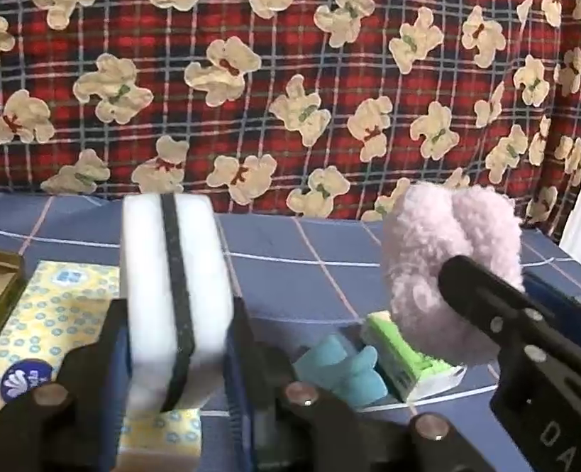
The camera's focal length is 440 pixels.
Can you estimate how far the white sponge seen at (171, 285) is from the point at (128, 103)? ~0.336 meters.
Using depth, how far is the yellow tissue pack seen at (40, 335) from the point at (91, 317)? ~0.026 meters.
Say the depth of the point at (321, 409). ~0.080 meters.
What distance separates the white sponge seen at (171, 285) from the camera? ~0.107 meters.
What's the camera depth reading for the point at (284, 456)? ~0.072 meters.
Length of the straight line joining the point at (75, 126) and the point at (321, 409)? ~0.393 meters.
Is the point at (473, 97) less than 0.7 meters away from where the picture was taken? Yes.
